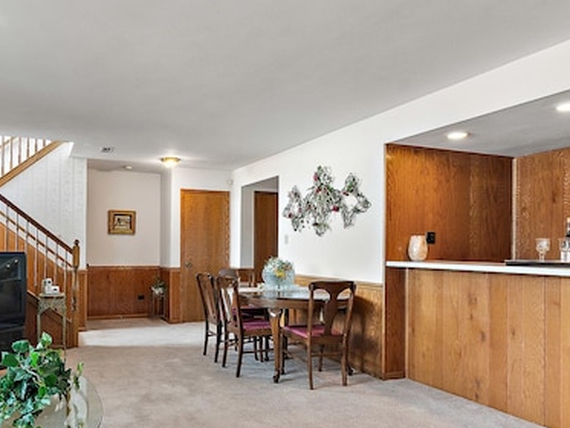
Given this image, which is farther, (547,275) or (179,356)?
(179,356)

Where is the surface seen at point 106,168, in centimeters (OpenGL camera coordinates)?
(-276, 70, -663)

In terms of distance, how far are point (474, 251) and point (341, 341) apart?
5.54 feet

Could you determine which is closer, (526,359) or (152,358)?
(526,359)

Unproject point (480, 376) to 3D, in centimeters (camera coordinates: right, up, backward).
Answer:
(144, -124, -368)

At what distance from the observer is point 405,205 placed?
4.38 m

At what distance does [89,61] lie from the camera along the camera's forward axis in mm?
2808

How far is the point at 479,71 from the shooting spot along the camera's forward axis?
3.36 meters

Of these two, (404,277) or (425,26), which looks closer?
(425,26)

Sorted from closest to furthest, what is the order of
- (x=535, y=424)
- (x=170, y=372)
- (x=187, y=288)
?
(x=535, y=424) → (x=170, y=372) → (x=187, y=288)

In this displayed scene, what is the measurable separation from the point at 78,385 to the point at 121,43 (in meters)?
1.96

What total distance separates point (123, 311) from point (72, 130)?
3.45 meters

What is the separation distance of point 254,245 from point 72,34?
16.5ft

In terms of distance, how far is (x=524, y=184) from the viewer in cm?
497

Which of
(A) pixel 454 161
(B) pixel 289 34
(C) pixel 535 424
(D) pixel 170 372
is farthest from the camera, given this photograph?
(A) pixel 454 161

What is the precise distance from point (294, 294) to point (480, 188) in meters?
2.11

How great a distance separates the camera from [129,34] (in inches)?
97.8

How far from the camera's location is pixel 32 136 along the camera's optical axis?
4656 mm

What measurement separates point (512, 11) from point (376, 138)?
184cm

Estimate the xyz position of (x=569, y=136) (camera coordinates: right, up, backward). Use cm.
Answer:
(225, 61, -420)

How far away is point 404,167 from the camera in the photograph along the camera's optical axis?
14.4 feet

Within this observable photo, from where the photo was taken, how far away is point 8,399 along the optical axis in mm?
1738

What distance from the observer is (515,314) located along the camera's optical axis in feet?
11.5
